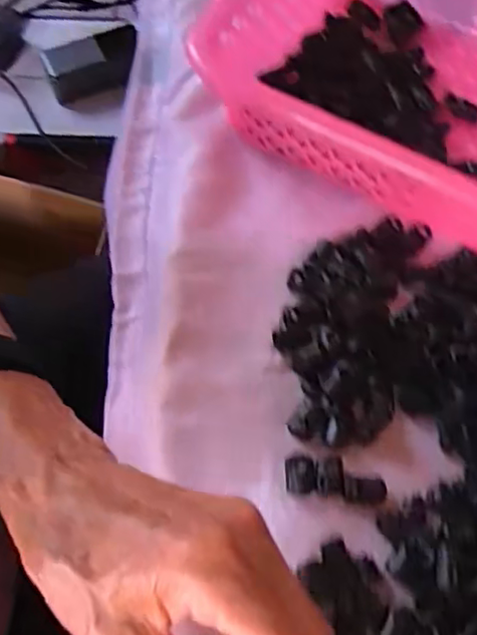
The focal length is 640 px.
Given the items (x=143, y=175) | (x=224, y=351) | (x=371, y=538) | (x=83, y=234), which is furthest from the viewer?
(x=83, y=234)

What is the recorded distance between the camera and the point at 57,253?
78.9 cm

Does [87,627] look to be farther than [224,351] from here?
No

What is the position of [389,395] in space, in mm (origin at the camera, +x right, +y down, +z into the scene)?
(79, 41, 337)

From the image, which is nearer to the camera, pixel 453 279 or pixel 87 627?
pixel 87 627

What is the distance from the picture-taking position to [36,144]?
79.0 centimetres

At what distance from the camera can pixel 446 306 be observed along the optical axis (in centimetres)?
34.9

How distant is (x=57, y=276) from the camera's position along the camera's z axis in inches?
31.66

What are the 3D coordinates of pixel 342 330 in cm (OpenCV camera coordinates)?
(5.6, 0.7, 34.3)

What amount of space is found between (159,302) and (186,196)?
2.70 inches

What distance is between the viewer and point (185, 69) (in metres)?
0.418

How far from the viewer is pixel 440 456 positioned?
1.059 ft

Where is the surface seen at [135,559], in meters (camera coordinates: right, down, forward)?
(-0.034, 0.079, 0.206)

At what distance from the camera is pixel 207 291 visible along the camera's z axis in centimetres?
34.8

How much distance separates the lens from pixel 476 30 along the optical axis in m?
0.442

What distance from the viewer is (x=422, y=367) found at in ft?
1.119

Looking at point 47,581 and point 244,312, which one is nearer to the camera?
point 47,581

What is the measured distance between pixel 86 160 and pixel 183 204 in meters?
0.460

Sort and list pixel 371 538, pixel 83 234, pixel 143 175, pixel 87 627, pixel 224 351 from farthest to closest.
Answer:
pixel 83 234
pixel 143 175
pixel 224 351
pixel 371 538
pixel 87 627

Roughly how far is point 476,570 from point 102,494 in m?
0.168

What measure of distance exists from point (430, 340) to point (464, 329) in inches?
0.71

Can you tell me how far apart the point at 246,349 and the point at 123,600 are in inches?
6.31

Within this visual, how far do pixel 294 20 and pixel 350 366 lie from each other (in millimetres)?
243
